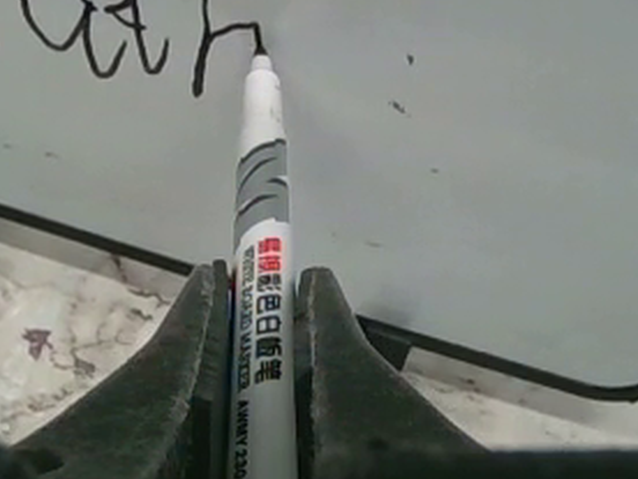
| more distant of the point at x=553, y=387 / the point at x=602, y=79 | point at x=553, y=387 |
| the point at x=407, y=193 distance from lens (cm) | 21.8 |
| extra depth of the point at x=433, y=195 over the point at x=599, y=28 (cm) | 4.2 |
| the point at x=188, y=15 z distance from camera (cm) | 19.8 |
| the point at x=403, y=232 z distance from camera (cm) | 22.7 |
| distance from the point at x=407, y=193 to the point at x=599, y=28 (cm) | 6.2 |
